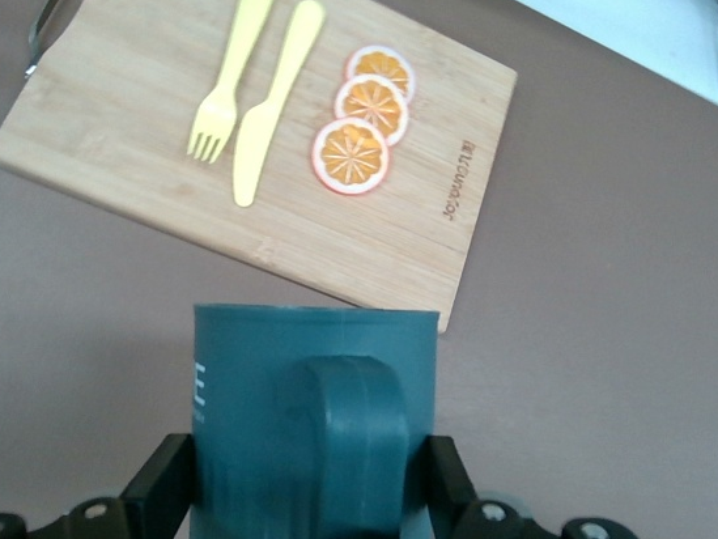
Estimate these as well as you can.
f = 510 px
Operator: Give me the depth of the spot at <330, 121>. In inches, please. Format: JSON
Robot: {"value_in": 14.8}
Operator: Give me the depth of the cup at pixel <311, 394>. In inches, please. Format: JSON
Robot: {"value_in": 4.5}
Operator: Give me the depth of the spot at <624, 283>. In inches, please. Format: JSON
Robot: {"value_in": 17.5}
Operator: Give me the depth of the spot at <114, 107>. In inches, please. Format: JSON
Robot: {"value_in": 13.3}
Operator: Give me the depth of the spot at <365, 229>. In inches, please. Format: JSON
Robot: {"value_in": 14.5}
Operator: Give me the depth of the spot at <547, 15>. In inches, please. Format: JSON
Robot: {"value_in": 19.4}
